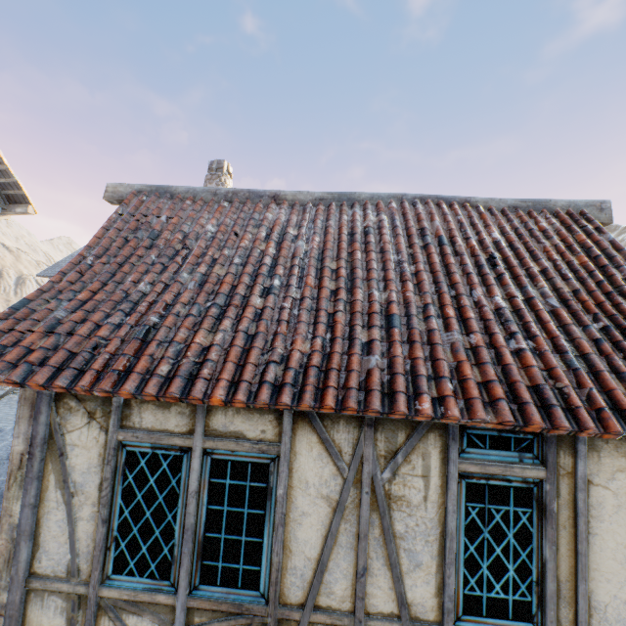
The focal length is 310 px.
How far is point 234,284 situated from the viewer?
3895mm

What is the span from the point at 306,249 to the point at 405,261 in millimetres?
1350

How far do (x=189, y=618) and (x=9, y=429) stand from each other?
5.69m

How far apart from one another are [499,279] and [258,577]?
13.7ft

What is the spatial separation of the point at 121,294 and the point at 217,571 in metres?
3.09

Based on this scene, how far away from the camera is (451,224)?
470 cm

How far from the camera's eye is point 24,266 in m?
75.5

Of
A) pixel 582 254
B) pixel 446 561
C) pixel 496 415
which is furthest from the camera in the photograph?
pixel 582 254

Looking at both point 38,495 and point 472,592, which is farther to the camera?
point 38,495

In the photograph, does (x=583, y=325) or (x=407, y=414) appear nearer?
(x=407, y=414)

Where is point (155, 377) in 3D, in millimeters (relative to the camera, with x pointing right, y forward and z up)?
(-1415, 2805, -574)

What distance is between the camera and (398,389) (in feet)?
9.04

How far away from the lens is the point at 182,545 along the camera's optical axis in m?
3.01

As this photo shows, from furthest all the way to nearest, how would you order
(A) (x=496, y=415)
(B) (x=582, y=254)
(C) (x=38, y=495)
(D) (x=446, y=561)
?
(B) (x=582, y=254) > (C) (x=38, y=495) > (D) (x=446, y=561) > (A) (x=496, y=415)

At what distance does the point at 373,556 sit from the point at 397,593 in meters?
0.36

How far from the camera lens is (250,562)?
2.96 meters

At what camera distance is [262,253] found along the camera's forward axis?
4.34 m

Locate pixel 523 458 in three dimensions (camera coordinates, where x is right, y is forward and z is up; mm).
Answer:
(1972, 2928, -1359)

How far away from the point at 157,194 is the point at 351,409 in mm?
5039

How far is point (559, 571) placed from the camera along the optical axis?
2.82 meters

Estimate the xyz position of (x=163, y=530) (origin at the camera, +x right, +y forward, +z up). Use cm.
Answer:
(-144, 303, -210)

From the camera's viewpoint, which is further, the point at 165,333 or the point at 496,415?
the point at 165,333

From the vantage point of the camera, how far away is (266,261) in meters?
4.14
